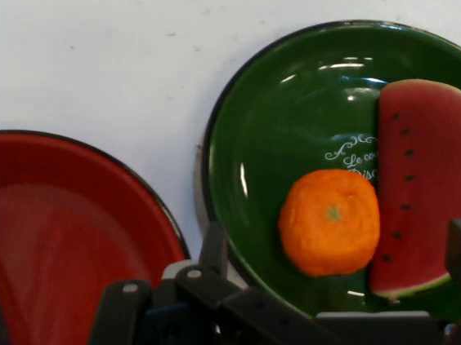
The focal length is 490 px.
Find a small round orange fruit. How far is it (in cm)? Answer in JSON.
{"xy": [330, 222], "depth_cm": 28.3}
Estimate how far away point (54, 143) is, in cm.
31.6
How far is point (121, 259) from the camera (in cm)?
31.3
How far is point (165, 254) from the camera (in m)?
0.293
